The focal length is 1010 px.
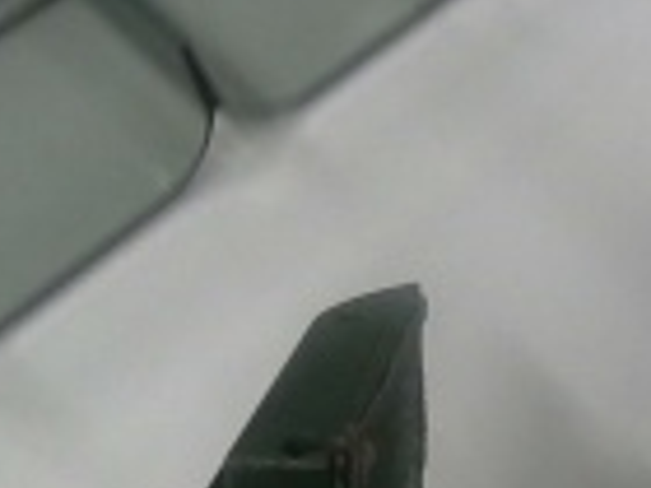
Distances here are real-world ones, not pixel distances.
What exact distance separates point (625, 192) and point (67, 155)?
3.57 inches

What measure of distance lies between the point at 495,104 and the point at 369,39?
0.079 ft

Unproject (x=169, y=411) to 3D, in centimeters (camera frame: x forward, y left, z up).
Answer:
(15.2, 2.2, -2.4)

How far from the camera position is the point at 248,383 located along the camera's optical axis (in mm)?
151

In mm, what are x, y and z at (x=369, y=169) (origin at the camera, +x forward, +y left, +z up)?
(165, -8, 12)

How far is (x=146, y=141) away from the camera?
176 mm

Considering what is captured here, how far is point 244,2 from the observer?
0.609 feet

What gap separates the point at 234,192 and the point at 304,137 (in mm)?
15

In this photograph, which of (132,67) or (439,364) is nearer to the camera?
(439,364)

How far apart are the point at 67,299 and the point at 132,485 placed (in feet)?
0.11

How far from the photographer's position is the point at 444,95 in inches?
6.68

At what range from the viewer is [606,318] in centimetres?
14.2

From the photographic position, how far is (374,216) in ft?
0.53

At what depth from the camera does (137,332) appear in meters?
0.16

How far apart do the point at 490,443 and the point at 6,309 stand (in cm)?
7.7

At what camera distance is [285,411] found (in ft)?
0.25

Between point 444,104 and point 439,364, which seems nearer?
point 439,364

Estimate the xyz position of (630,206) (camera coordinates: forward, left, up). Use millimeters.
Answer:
(151, -47, 6)

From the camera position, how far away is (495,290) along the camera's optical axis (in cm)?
14.9
